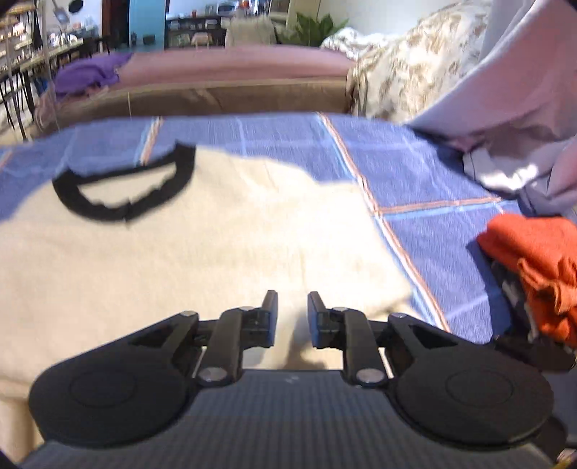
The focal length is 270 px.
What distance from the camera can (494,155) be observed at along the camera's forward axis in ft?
1.434

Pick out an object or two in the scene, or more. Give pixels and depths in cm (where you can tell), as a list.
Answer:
- black-trimmed neckline (123,191): 25.4 cm
- orange garment (537,263)

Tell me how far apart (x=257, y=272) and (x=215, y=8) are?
5.744 m

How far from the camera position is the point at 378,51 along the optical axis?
33.89 inches

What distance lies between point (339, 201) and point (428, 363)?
0.222 meters

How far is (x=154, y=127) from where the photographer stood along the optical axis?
1.212 feet

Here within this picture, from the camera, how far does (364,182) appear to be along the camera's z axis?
359 mm

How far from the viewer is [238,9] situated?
3.319 m

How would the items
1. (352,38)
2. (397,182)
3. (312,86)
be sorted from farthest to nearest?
(352,38) > (312,86) > (397,182)

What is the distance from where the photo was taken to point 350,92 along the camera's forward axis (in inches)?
36.97

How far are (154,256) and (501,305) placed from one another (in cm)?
38.0

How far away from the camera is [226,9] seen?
3.665 meters

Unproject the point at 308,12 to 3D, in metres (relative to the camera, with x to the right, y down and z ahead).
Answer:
(0.199, -2.134, 1.941)

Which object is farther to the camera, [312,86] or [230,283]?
[312,86]

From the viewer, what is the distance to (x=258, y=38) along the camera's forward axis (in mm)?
1888

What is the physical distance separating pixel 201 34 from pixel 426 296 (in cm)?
559.2

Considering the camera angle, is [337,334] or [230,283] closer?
[337,334]

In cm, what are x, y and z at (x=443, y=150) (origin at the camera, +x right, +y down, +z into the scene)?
(30.4, -16.8, 45.1)
